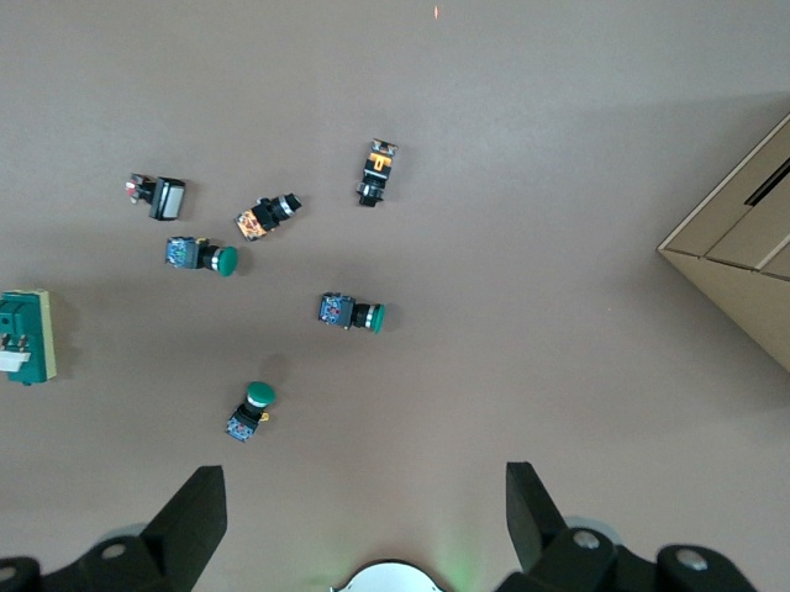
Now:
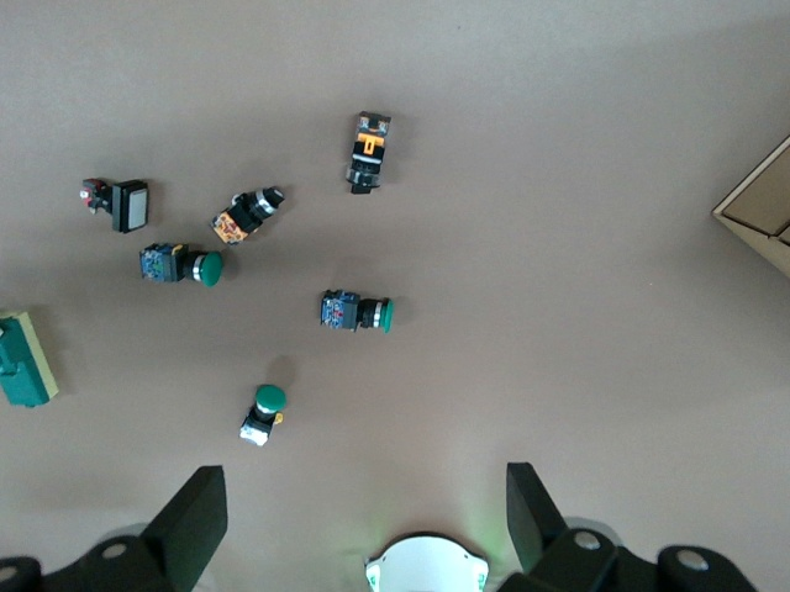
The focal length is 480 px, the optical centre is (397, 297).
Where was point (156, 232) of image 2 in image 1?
[184, 226]
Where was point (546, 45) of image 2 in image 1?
[523, 103]
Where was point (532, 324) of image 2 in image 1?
[506, 339]
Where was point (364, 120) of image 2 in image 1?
[377, 143]
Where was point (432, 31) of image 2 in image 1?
[436, 84]
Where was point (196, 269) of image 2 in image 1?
[215, 259]
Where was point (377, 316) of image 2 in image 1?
[369, 316]
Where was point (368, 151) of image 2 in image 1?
[377, 167]
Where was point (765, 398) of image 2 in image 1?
[714, 429]
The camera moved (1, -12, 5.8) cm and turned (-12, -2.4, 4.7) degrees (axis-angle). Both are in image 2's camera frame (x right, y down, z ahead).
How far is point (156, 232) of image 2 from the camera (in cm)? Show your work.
In image 1: (184, 226)
Lens distortion: small
Corrected for the turn = (184, 226) rotated by (12, 2.4, -4.7) degrees = (188, 139)
Disparity in y = 139 − 232 = -93 px
Pixels from centre = 139 − 297 = -158 px
Depth = (focal length × move down − pixels from centre × move ahead) / disparity = (480 × (-12) − (-158) × 5.8) / (-93) = (-5760 − (-916.4)) / (-93) = -4843.6 / (-93) = 52.1 cm
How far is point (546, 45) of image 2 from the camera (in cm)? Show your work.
In image 1: (523, 103)
Lens distortion: small
Corrected for the turn = (523, 103) rotated by (12, 2.4, -4.7) degrees = (539, -43)
Disparity in y = -43 − 45 = -88 px
Pixels from centre = -43 − 297 = -340 px
Depth = (focal length × move down − pixels from centre × move ahead) / disparity = (480 × (-12) − (-340) × 5.8) / (-88) = (-5760 − (-1972)) / (-88) = -3788 / (-88) = 43.0 cm
